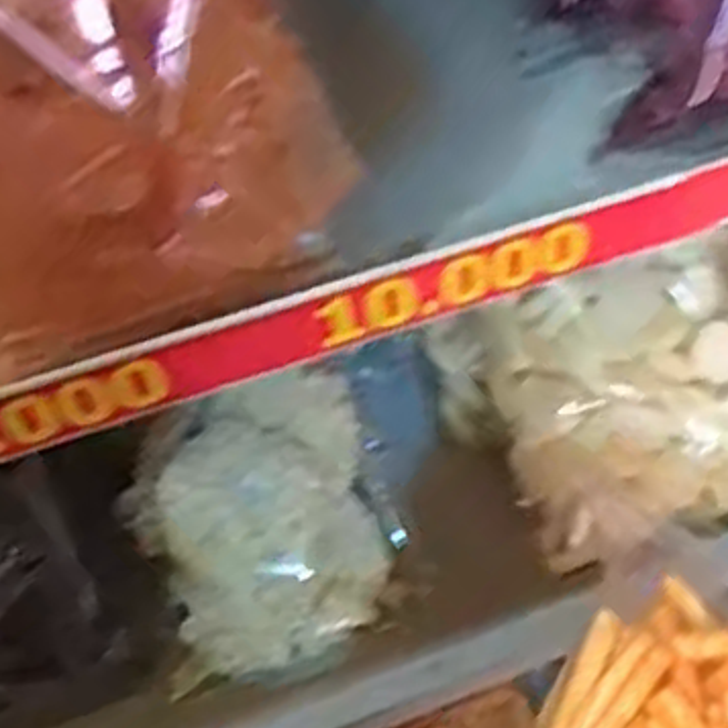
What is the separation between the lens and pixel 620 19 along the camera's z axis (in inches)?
16.41

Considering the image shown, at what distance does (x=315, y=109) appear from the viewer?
369 mm

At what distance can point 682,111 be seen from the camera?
41.5cm

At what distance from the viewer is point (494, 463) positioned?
699mm

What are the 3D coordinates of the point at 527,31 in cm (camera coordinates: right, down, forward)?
(6.1, -12.0, 47.2)

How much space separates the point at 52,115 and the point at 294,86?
0.218 ft

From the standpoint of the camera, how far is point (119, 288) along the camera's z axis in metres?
0.36

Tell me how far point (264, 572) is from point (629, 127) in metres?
0.35

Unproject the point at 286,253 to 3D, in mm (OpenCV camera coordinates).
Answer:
(-22, -32, 381)

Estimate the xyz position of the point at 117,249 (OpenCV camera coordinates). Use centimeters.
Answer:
(-6.7, -3.0, 35.8)

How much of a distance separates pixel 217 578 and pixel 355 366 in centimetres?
21.0

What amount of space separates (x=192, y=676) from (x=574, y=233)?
0.38 meters

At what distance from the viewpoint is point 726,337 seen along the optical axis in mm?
652

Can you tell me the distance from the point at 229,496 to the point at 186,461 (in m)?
0.03

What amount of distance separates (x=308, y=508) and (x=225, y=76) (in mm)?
364

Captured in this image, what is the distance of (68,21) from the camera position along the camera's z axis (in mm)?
329

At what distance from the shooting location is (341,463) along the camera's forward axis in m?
0.69

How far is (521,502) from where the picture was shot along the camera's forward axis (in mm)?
685
